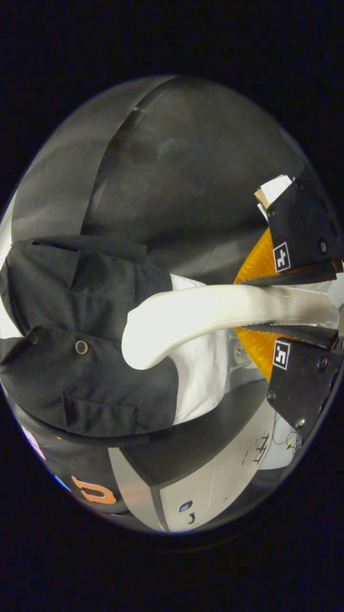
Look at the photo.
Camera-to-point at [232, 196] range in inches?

From where the picture was taken, the point at [232, 196] is about 12.4 inches away.

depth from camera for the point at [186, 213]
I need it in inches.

The scene depth at the point at [186, 213] is 14.2 inches.

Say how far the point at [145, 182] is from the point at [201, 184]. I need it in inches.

As the crow flies, the point at [145, 182] to the point at [201, 184] is 6.4 inches.

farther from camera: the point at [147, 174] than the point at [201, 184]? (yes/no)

no

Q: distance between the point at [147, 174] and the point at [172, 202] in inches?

The real-world distance between the point at [147, 174] and the point at [172, 202] is approximately 4.2 inches.

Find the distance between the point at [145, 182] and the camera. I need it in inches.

The distance between the lens and the point at [145, 182] is 11.1 inches.

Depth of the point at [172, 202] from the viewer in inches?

The estimated depth of the point at [172, 202] from the camera is 13.1 inches.

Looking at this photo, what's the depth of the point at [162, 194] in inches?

From the lens, the point at [162, 194] is about 12.3 inches away.

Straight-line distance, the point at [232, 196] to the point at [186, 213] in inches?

distance from the point at [232, 196] to the point at [186, 213] is roughly 6.3 inches

